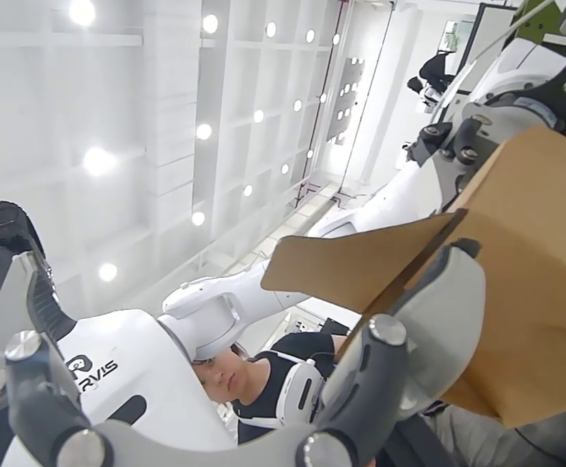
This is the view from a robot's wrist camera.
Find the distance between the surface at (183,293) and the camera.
Approximately 0.56 meters
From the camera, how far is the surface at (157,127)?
Approximately 3.82 meters
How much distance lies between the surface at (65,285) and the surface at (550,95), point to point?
Approximately 4.53 meters
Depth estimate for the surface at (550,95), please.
Approximately 0.23 meters
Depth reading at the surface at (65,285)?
Approximately 3.65 meters
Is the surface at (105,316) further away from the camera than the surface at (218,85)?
No
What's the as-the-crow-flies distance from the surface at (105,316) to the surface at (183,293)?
Approximately 0.14 meters
